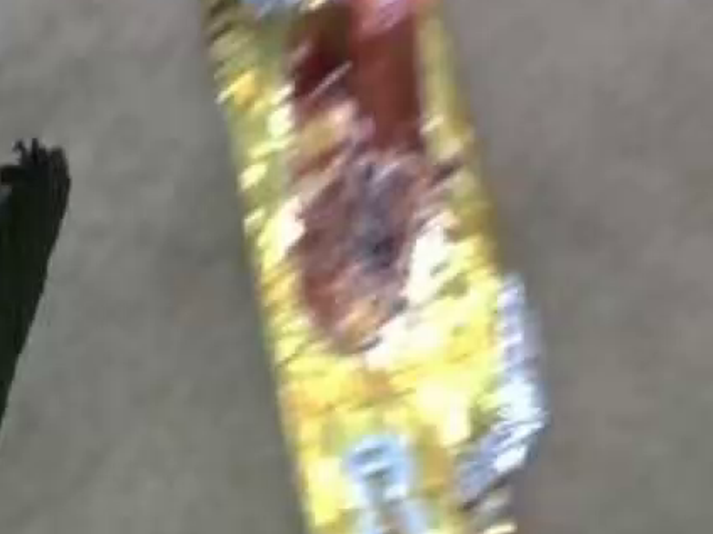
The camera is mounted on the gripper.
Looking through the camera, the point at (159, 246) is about 27.2 centimeters away.
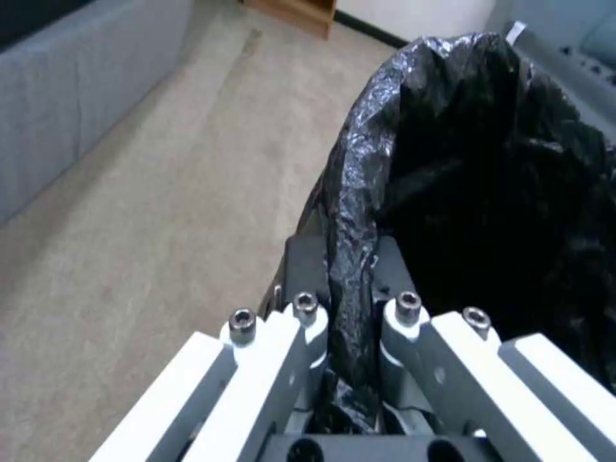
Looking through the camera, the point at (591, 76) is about 100.3 centimeters away.
